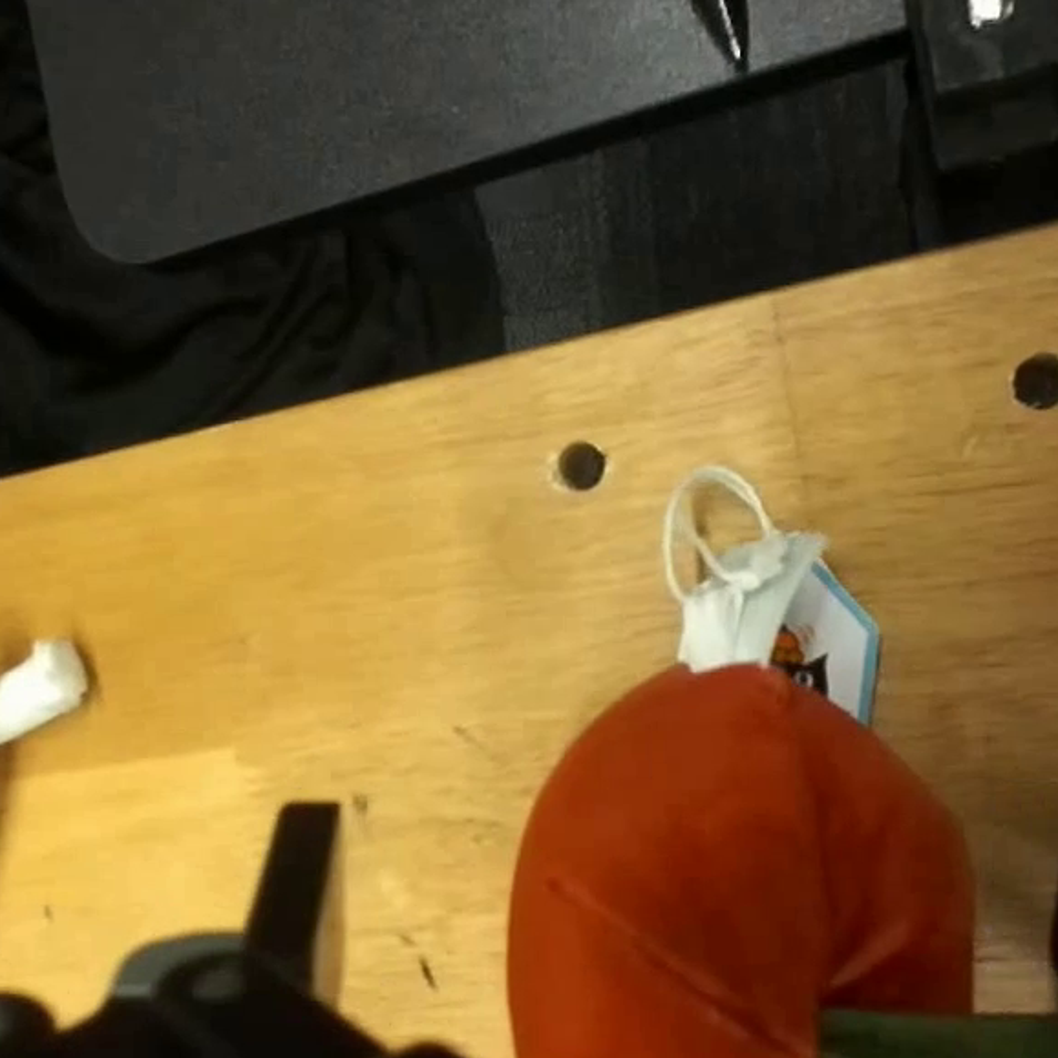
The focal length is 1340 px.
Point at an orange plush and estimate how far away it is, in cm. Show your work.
Position in the image: (724, 823)
Edges: (508, 914), (974, 914)
Span in pixels = 974 - 508 = 466 px
True span ≈ 6.5 cm
Distance from the camera = focal length · true span / span in pixels = 1340 · 6.5 / 466 = 18.7 cm
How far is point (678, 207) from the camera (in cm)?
115.6
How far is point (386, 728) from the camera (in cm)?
27.6
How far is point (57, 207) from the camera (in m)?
1.315
